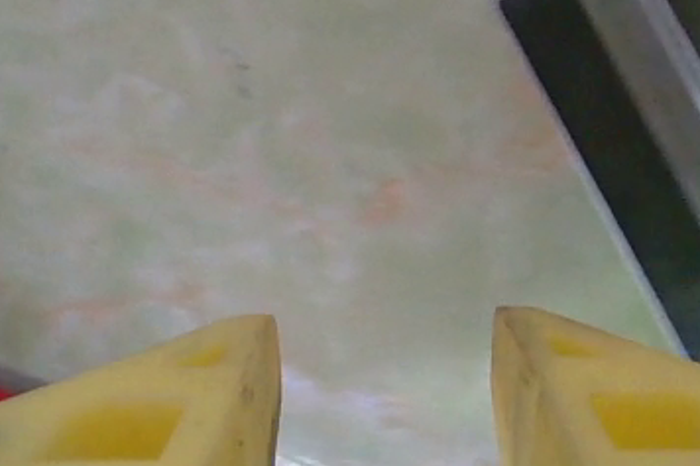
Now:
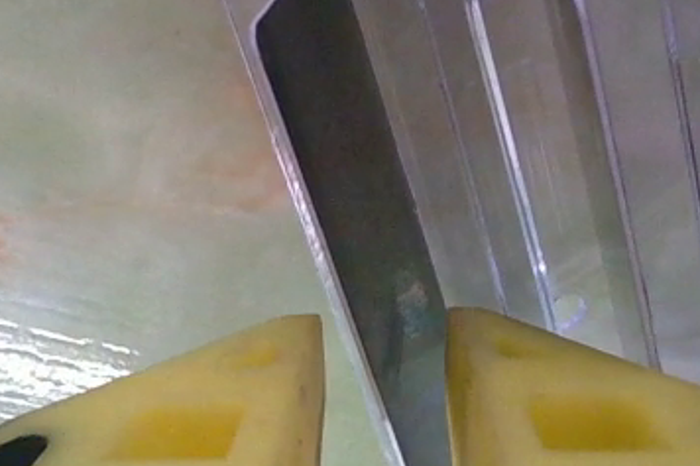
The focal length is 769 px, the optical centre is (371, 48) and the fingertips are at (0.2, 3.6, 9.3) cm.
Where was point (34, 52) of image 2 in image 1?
[405, 78]
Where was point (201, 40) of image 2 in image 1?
[499, 59]
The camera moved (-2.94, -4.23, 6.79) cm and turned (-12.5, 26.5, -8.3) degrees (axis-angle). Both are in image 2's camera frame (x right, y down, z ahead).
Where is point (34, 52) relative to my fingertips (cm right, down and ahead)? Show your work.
Same point in image 1: (405, 78)
Lens distortion: small
Without the rotation = (405, 78) rotated by (12.5, -26.5, 8.3) degrees = (34, -122)
Shift in y = -122 − 52 = -174 px
Pixels from centre = -122 − 48 = -170 px
Depth = (focal length × move down − pixels from centre × move ahead) / shift = (769 × (-4.23) − (-170) × 6.79) / (-174) = (-3252.87 − (-1154.3)) / (-174) = -2098.57 / (-174) = 12.1 cm
Right of the camera = (x − centre x) × depth / focal length = (34 − 371) × 12.1 / 769 = -5.3 cm
Down from the camera = (y − centre y) × depth / focal length = (52 − 48) × 12.1 / 769 = 0.1 cm
From the fingertips = (right, down, depth) − fingertips = (-5.3, 0.1, 12.1) − (0.2, 3.6, 9.3) = (-5.5, -3.5, 2.8) cm
Between the fingers? no
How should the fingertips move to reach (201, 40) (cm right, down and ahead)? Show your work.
Same point in image 1: (499, 59)
Lens distortion: small
Without the rotation = (499, 59) rotated by (12.5, -26.5, 8.3) degrees = (144, -124)
Shift in y = -124 − 40 = -164 px
Pixels from centre = -124 − 48 = -172 px
Depth = (focal length × move down − pixels from centre × move ahead) / shift = (769 × (-4.23) − (-172) × 6.79) / (-164) = (-3252.87 − (-1167.88)) / (-164) = -2084.99 / (-164) = 12.7 cm
Right of the camera = (x − centre x) × depth / focal length = (201 − 371) × 12.7 / 769 = -2.8 cm
Down from the camera = (y − centre y) × depth / focal length = (40 − 48) × 12.7 / 769 = -0.1 cm
From the fingertips = (right, down, depth) − fingertips = (-2.8, -0.1, 12.7) − (0.2, 3.6, 9.3) = (-3.0, -3.7, 3.4) cm
Between the fingers? no
